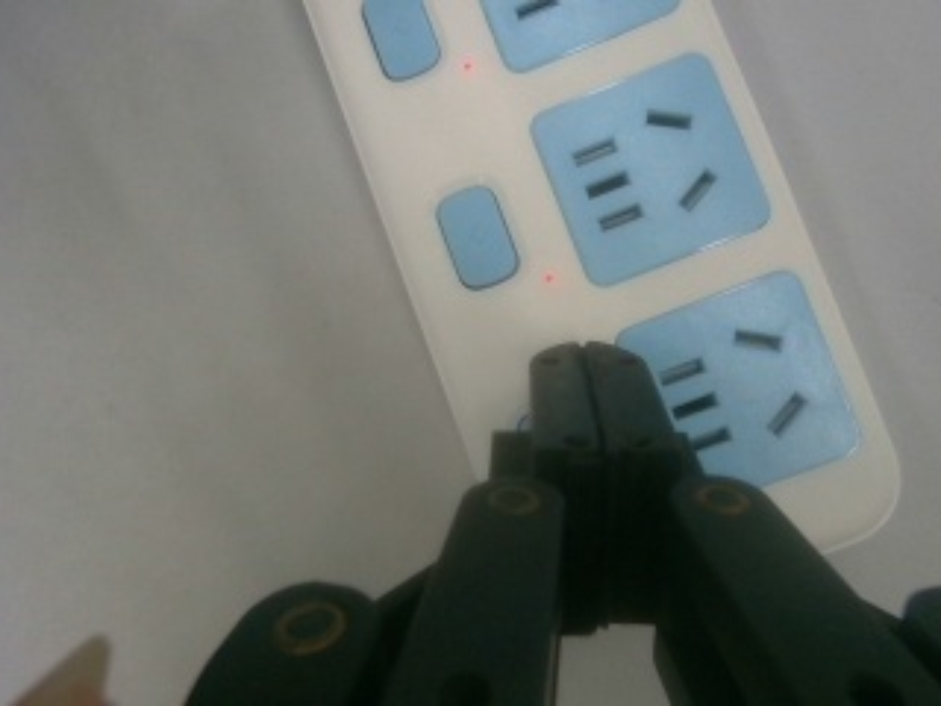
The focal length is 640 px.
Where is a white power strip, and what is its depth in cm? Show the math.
Pixel: (574, 177)
Edge pixels: (425, 327), (790, 194)
Span in the image = sqrt((790 - 425)**2 + (327 - 194)**2) = 388 px
True span ~ 6.9 cm
Depth = focal length * true span / span in the image = 640 * 6.9 / 388 = 11.4 cm
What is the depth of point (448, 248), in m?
0.116
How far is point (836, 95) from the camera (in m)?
0.138
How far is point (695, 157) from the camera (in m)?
0.112
